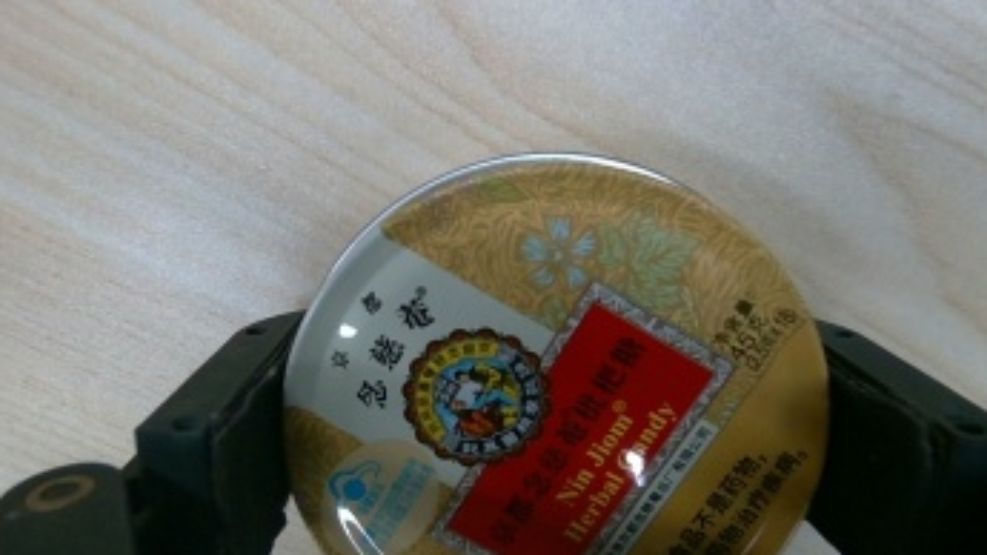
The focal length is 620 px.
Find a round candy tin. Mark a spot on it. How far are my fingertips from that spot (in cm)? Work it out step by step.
Where the fingertips would meet: pixel (531, 344), depth ≈ 11.2 cm
Round candy tin: pixel (556, 421), depth ≈ 6.9 cm
Forward = object depth − fingertip depth = 6.9 − 11.2 = -4.3 cm
Right of the fingertips ≈ -0.1 cm
Down from the fingertips ≈ 0.6 cm
Straight-line distance = √(forward² + right² + down²) = √((-4.3)² + (-0.1)² + 0.6²) = 4.3 cm
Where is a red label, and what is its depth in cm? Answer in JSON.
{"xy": [544, 499], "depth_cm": 7.7}
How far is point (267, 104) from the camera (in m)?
0.092
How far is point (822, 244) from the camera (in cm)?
9.5
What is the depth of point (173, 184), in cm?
9.5
